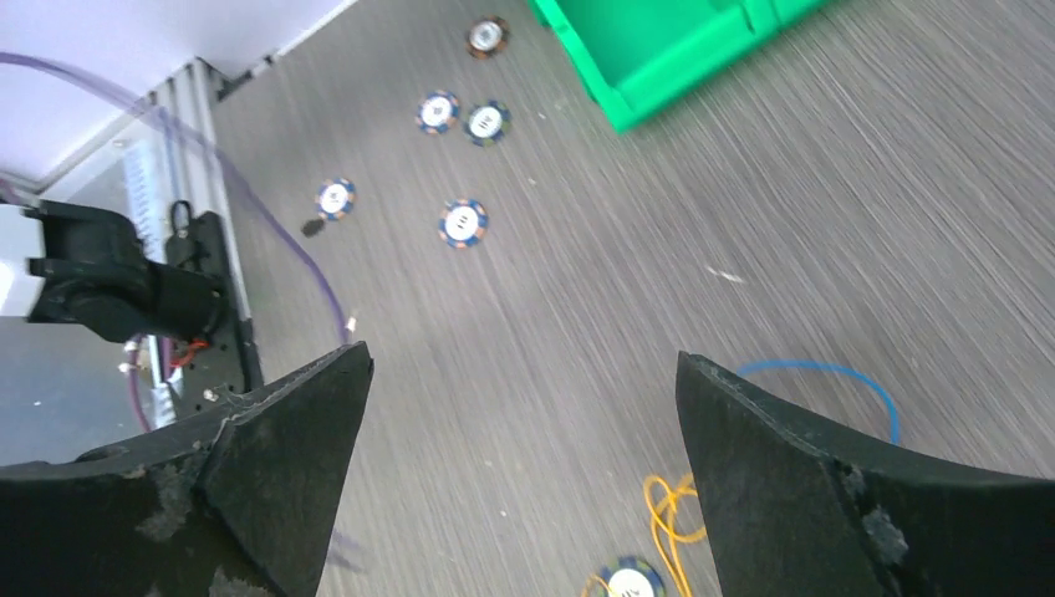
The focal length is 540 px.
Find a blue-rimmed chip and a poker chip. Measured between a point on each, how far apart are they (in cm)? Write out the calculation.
Blue-rimmed chip: at (489, 117), depth ≈ 44.0 cm
Poker chip: at (463, 218), depth ≈ 42.7 cm
Offset in the image plane ≈ 8.7 cm
Depth offset = 44.0 - 42.7 = 1.3 cm
Straight-line distance = √(offset in the image plane² + depth offset²) = √(8.7² + 1.3²) = 8.8 cm
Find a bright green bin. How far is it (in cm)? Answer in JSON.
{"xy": [661, 30], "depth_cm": 40.2}
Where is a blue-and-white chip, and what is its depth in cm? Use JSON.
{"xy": [631, 566], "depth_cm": 32.4}
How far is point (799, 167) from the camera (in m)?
0.34
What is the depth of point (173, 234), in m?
0.54
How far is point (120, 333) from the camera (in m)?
0.41
